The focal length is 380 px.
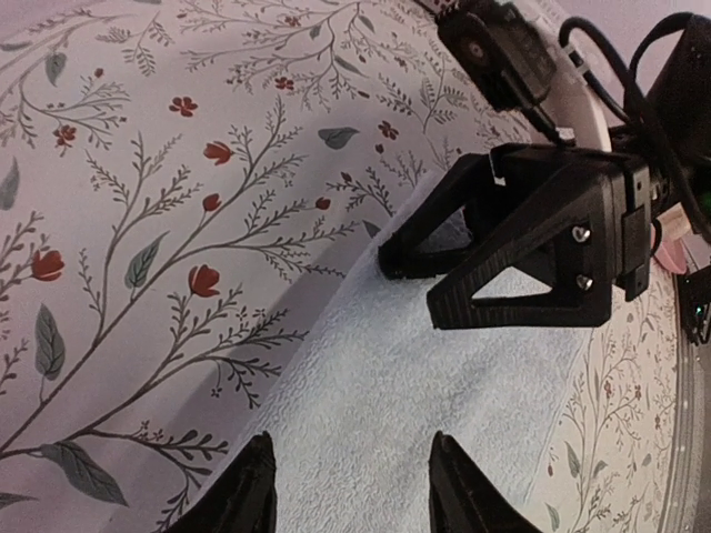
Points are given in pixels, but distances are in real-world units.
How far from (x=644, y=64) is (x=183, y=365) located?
78.8 cm

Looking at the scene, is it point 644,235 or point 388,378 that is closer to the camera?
point 644,235

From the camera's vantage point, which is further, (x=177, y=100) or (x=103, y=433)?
(x=177, y=100)

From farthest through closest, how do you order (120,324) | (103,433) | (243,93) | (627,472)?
(627,472), (243,93), (120,324), (103,433)

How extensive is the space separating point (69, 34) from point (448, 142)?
298mm

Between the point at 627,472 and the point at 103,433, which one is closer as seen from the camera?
the point at 103,433

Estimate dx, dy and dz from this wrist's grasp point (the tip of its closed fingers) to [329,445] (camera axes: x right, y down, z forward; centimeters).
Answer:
(-1.0, 2.4, 4.9)

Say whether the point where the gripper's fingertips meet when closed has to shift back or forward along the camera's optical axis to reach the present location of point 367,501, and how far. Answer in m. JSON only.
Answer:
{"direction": "forward", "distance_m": 0.044}

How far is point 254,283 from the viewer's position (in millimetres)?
172

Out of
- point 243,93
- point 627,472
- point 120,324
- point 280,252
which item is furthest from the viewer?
point 627,472

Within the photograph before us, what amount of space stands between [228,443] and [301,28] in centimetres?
30.2

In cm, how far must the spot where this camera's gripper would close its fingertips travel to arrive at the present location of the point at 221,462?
7.2

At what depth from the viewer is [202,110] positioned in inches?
7.77

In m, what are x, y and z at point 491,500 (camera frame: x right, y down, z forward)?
(0.027, 0.047, 0.060)

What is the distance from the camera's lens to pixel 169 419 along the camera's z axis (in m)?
0.13

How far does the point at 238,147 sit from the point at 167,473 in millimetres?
167

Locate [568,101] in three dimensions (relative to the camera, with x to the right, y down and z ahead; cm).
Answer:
(9.8, -7.2, 14.3)

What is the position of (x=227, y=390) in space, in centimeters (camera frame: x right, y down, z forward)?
(-5.2, 5.4, 14.6)

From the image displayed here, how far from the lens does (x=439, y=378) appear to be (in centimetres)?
18.0

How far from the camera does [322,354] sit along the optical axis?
16.1cm

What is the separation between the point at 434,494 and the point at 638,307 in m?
0.42

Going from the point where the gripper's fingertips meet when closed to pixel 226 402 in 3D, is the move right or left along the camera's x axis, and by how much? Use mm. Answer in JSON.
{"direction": "left", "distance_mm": 53}

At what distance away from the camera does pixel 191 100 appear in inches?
7.74

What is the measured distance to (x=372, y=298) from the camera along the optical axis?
7.23 inches

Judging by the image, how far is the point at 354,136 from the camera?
243 millimetres

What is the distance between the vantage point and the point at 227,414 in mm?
142

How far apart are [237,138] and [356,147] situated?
78 mm
